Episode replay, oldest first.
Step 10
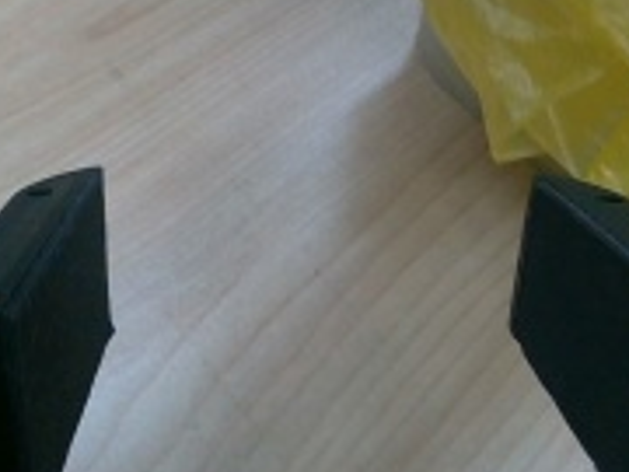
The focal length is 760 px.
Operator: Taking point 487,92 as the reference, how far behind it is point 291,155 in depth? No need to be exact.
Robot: 0.06 metres.
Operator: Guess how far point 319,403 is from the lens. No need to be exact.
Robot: 0.18 metres.
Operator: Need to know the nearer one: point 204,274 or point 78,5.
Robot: Point 204,274.
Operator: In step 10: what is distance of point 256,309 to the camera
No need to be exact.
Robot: 0.19 metres.
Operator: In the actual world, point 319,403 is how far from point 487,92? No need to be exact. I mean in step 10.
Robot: 0.08 metres.
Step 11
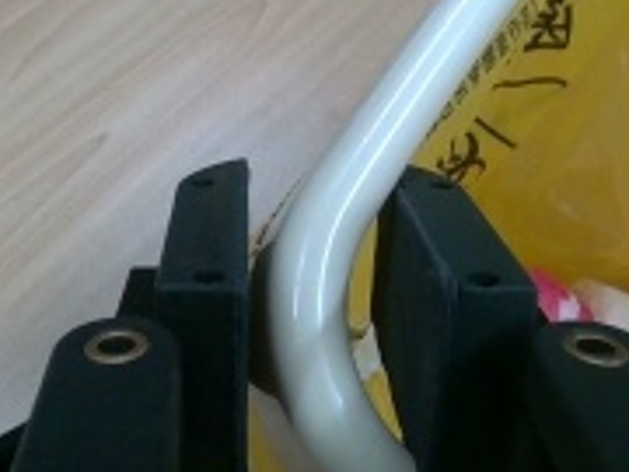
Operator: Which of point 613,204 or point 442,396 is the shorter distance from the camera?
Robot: Point 442,396.
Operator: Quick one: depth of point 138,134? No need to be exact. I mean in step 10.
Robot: 0.21 metres.
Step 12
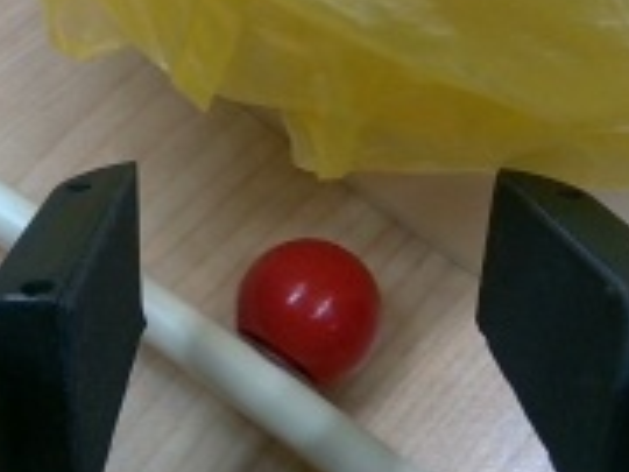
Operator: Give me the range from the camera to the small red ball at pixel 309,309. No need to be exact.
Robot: 0.13 metres.
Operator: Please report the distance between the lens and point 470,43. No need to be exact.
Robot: 0.07 metres.
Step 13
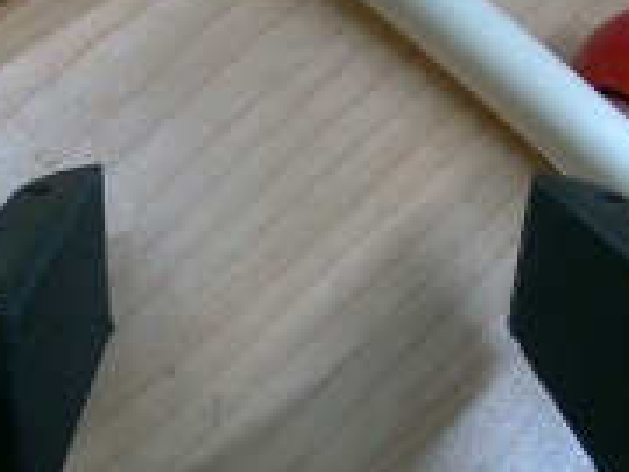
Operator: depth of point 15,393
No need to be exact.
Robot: 0.06 metres.
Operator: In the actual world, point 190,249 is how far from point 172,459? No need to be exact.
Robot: 0.03 metres.
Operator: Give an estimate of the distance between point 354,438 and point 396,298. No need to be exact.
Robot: 0.02 metres.
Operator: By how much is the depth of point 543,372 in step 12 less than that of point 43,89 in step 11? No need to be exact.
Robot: 0.21 metres.
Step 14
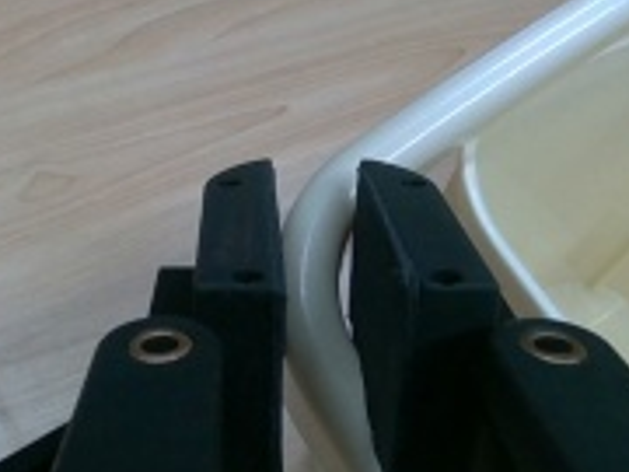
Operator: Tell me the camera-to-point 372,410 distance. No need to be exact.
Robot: 0.09 metres.
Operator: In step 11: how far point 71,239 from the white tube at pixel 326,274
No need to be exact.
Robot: 0.19 metres.
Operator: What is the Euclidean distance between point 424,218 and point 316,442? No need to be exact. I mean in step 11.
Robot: 0.03 metres.
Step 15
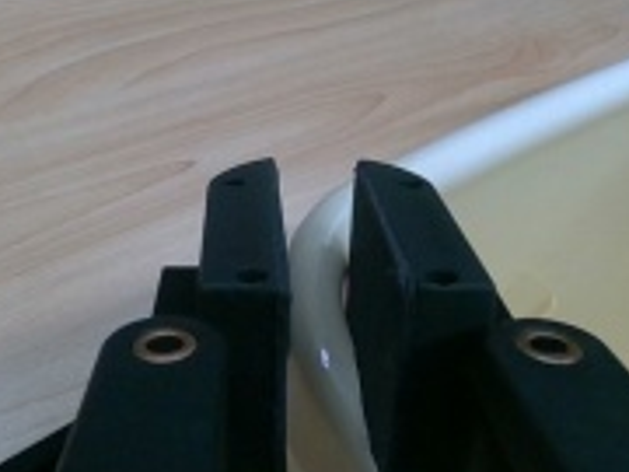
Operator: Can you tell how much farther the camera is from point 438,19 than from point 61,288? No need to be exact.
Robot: 0.13 metres.
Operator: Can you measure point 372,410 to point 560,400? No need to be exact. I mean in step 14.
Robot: 0.03 metres.
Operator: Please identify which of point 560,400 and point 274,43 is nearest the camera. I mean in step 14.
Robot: Point 560,400.
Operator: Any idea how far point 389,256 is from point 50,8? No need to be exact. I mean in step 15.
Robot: 0.29 metres.
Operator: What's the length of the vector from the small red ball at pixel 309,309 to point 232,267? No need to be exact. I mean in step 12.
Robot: 0.03 metres.
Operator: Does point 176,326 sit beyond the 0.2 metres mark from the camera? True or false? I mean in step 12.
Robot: False.
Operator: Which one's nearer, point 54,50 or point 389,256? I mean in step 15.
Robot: Point 389,256.
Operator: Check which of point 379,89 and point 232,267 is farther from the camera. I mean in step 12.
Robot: Point 232,267.
